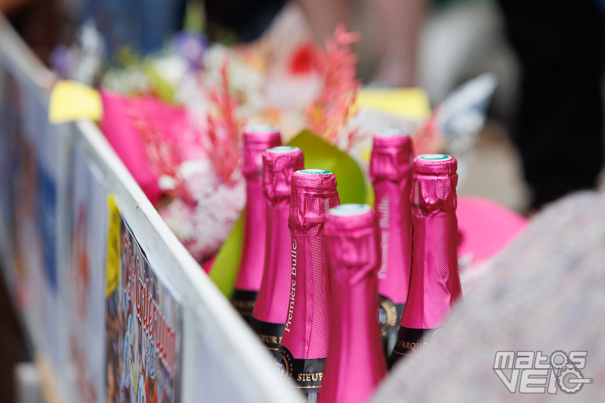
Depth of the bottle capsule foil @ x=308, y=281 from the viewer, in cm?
63.4 cm

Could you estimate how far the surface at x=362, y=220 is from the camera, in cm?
54.9 cm

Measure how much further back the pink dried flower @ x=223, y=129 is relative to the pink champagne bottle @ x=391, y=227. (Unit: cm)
18.9 cm

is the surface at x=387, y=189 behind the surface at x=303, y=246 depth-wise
Yes

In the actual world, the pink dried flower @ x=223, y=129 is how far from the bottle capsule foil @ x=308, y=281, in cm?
33.4 cm

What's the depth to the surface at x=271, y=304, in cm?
71.2 cm

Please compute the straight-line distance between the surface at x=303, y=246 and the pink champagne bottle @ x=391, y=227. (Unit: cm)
14.0 cm

